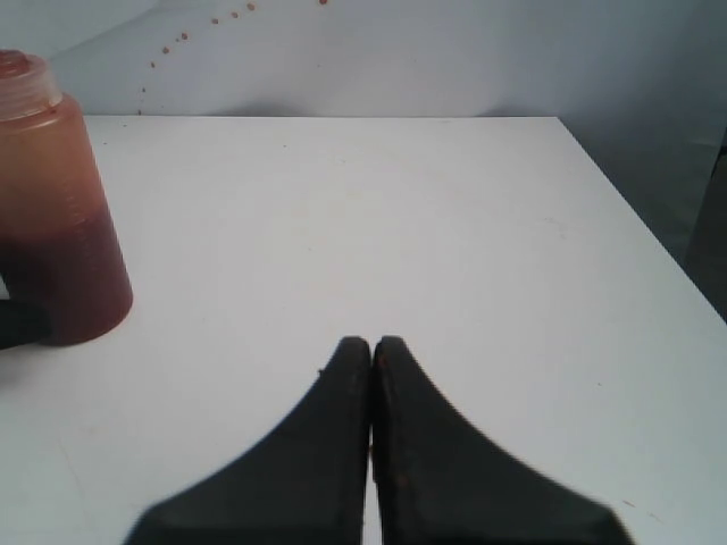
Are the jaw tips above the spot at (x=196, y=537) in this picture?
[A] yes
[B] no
[A]
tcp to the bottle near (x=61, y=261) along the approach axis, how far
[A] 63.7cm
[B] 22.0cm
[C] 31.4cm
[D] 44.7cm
[B]
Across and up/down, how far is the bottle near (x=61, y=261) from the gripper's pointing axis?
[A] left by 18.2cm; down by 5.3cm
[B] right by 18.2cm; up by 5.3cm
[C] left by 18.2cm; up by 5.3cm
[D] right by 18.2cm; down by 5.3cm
[A]
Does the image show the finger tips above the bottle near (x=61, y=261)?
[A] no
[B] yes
[A]
